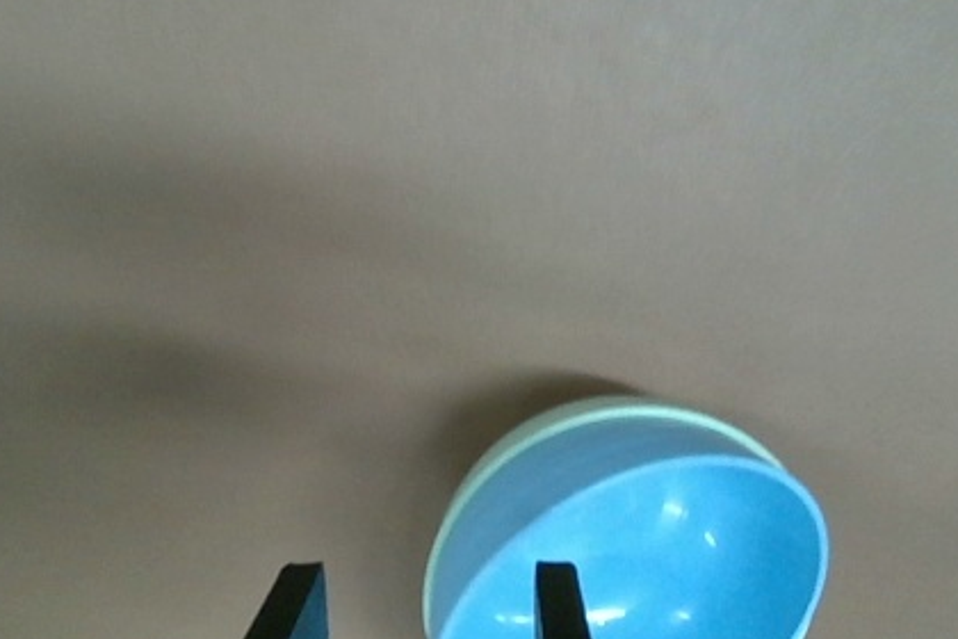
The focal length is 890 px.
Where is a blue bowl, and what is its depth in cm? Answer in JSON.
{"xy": [694, 542], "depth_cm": 31.9}
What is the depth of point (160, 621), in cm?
33.5
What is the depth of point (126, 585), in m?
0.33
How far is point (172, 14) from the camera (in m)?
0.28
